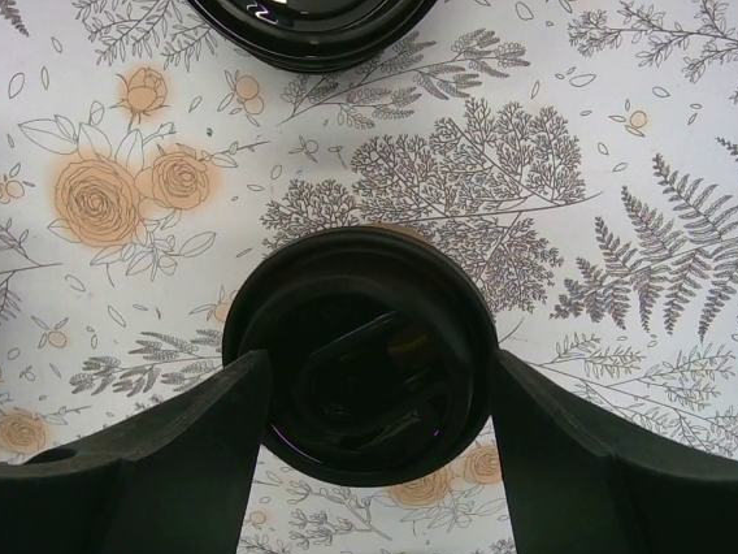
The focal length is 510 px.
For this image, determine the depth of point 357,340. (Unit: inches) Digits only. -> 5.7
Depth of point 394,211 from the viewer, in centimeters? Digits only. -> 24.2
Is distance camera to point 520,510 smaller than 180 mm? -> Yep.
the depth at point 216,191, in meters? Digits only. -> 0.240
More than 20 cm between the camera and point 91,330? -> Yep.
